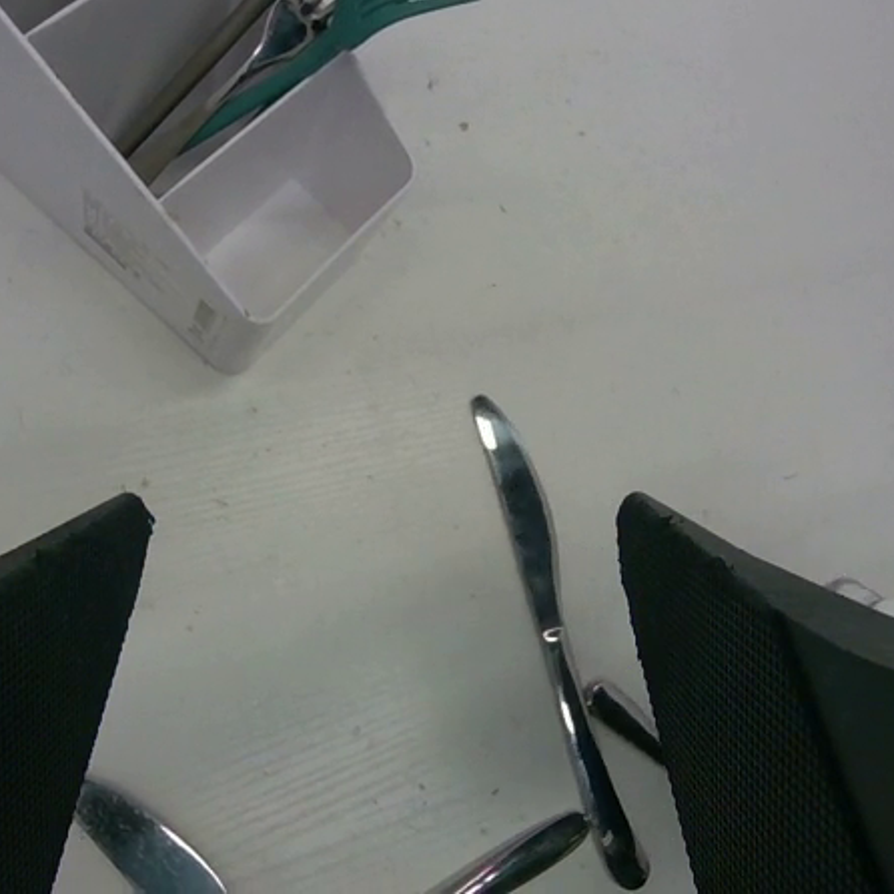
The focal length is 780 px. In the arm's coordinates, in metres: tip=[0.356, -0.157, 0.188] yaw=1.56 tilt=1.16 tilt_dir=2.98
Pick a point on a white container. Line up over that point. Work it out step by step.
White container: at (63, 41)
Where the gripper would land: (239, 604)
Error right in the image ≈ -0.078 m
Error up in the image ≈ 0.150 m
Image right, in the arm's axes = (cos(yaw), sin(yaw)) = (cos(1.56), sin(1.56)) = (0.011, 1.000)
Image up, in the arm's axes = (-sin(yaw), cos(yaw)) = (-1.000, 0.011)
Move = error right × image right + error up × image up = -0.078 × (0.011, 1.000) + 0.150 × (-1.000, 0.011) = (-0.151, -0.076) m
New position = tip + move = (0.356, -0.157) + (-0.151, -0.076) = (0.205, -0.233) m
Distance to move = √((-0.151)² + (-0.076)²) = 0.169 m
Lined up to begin with (within 0.02 m)? 0.169 ≥ 0.02, so no
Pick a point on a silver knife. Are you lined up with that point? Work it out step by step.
Silver knife: at (526, 508)
Where the gripper would land: (239, 604)
Error right in the image ≈ 0.127 m
Error up in the image ≈ 0.046 m
Image right, in the arm's axes = (cos(yaw), sin(yaw)) = (cos(1.56), sin(1.56)) = (0.011, 1.000)
Image up, in the arm's axes = (-sin(yaw), cos(yaw)) = (-1.000, 0.011)
Move = error right × image right + error up × image up = 0.127 × (0.011, 1.000) + 0.046 × (-1.000, 0.011) = (-0.045, 0.128) m
New position = tip + move = (0.356, -0.157) + (-0.045, 0.128) = (0.311, -0.029) m
Distance to move = √((-0.045)² + 0.128²) = 0.136 m
Lined up (within 0.02 m)? 0.136 ≥ 0.02, so no
